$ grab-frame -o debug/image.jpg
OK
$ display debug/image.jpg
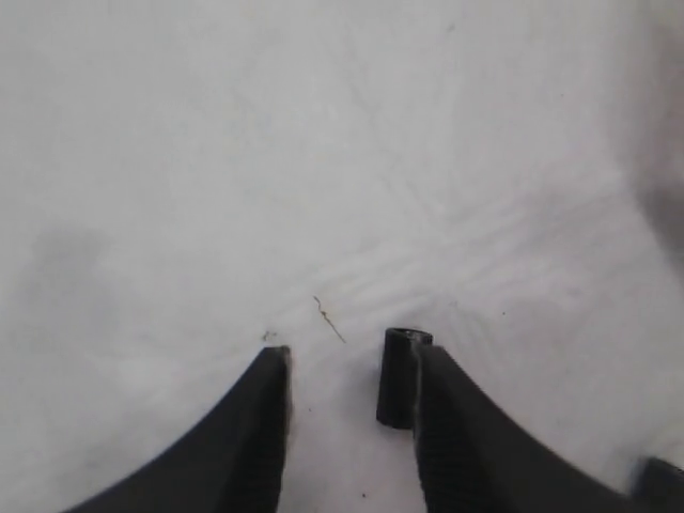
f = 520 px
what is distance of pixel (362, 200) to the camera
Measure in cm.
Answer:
From the viewpoint of this photo, pixel (362, 200) is 20.3 cm away.
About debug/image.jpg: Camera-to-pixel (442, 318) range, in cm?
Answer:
Pixel (442, 318) appears at a camera distance of 20.1 cm.
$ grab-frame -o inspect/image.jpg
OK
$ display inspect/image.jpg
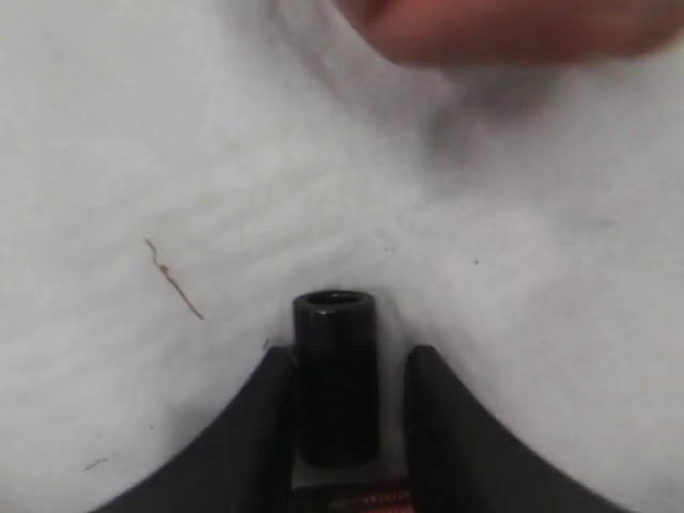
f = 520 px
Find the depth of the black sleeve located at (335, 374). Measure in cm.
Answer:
Relative to the camera, the black sleeve located at (335, 374) sits at a depth of 10.3 cm.
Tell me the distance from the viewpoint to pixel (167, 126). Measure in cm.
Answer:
In this image, the depth of pixel (167, 126) is roughly 11.2 cm.
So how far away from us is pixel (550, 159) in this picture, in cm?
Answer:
The depth of pixel (550, 159) is 11.0 cm.
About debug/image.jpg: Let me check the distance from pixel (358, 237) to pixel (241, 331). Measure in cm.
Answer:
Pixel (241, 331) lies at a distance from pixel (358, 237) of about 5.8 cm.
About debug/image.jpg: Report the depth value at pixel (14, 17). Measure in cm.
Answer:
From the lens, pixel (14, 17) is about 20.8 cm away.
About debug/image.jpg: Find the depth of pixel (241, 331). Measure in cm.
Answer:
Pixel (241, 331) has a depth from the camera of 20.2 cm.
